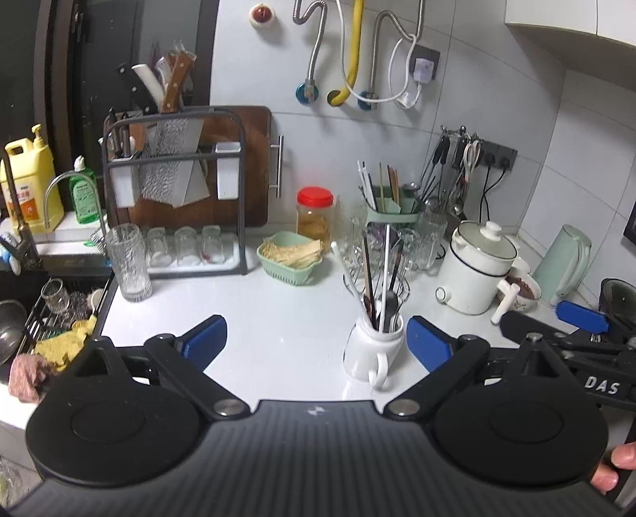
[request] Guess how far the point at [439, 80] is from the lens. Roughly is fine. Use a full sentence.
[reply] Seen from the camera, the point at [439, 80] lies at a depth of 0.70 m.
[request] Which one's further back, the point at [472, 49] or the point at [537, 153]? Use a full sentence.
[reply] Of the pair the point at [472, 49] and the point at [537, 153], the one farther out is the point at [537, 153].
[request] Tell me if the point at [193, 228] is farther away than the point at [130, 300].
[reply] yes
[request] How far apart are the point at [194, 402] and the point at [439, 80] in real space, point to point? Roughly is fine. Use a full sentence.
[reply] The segment joining the point at [194, 402] and the point at [439, 80] has a length of 0.91 m.
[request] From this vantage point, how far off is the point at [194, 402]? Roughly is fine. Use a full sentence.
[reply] In this image, the depth of the point at [194, 402] is roughly 0.06 m.
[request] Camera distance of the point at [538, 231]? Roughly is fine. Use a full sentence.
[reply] By my estimate, the point at [538, 231] is 1.02 m from the camera.
